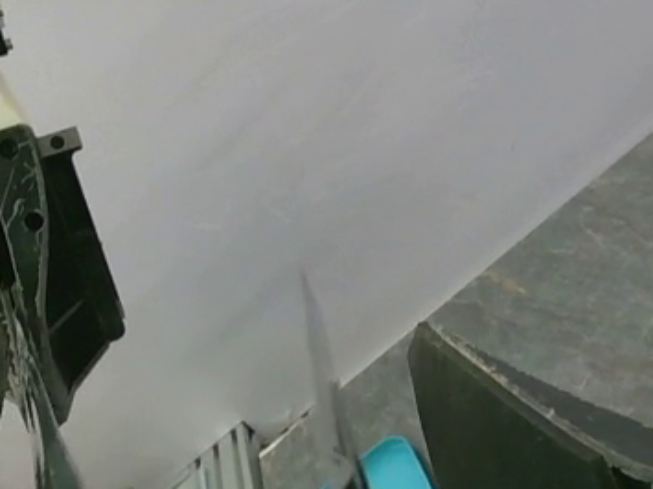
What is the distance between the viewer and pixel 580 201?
2.394 ft

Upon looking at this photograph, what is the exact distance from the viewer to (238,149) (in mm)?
728

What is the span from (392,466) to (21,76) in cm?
49.6

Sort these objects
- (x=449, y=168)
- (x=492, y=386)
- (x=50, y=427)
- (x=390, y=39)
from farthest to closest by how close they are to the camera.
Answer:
(x=449, y=168) > (x=390, y=39) > (x=50, y=427) > (x=492, y=386)

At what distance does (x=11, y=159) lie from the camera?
0.274 metres

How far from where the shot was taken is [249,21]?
2.234 ft

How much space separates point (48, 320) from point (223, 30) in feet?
1.509

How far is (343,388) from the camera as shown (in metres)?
0.761

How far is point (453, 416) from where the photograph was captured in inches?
5.06

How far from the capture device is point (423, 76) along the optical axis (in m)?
0.739

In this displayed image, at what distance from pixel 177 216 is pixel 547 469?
676 mm

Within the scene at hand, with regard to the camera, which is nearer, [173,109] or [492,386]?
[492,386]

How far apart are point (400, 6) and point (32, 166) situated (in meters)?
0.510

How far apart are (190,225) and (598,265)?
388mm

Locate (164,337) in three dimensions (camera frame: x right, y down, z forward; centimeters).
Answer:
(-18.3, 10.5, 79.6)

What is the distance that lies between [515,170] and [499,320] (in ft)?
0.627

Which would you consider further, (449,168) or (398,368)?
(449,168)

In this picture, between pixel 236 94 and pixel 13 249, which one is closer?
pixel 13 249

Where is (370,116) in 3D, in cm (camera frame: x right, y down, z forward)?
(4.3, -13.0, 74.4)

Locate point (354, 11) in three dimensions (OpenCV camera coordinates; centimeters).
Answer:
(2.5, -22.3, 69.9)

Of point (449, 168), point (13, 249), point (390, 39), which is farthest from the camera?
point (449, 168)

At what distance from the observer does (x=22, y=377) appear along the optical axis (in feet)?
0.755

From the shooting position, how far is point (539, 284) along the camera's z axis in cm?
68.8
